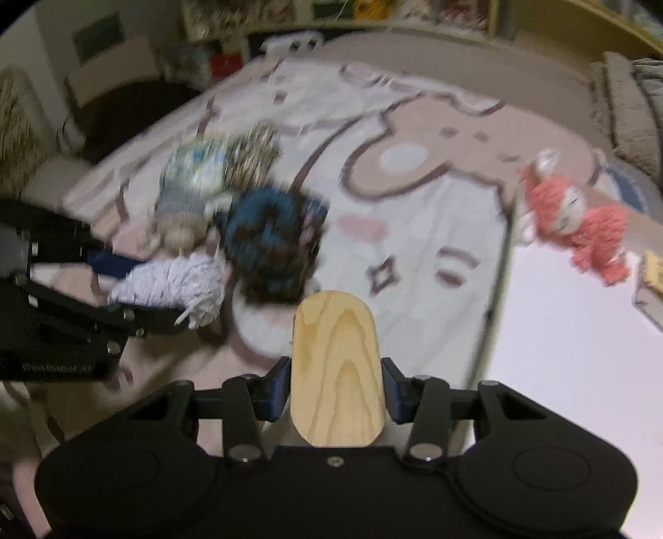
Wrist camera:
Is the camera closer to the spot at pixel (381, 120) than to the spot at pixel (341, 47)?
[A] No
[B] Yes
B

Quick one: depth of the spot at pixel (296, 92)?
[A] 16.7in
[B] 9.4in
A

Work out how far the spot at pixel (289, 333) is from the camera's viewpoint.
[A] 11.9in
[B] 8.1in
B

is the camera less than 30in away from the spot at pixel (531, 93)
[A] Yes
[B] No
A

